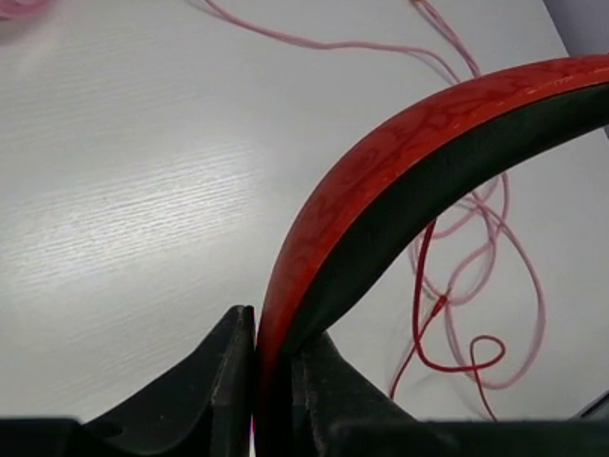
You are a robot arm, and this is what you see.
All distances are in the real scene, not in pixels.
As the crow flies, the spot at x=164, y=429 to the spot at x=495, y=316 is 53.9 cm.
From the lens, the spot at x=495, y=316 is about 57.0 cm away.
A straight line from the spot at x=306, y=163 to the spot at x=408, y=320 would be 16.6 cm long.
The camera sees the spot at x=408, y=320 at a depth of 52.1 cm.
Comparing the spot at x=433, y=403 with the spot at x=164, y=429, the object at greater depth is the spot at x=433, y=403.
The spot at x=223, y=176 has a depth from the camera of 47.9 cm.
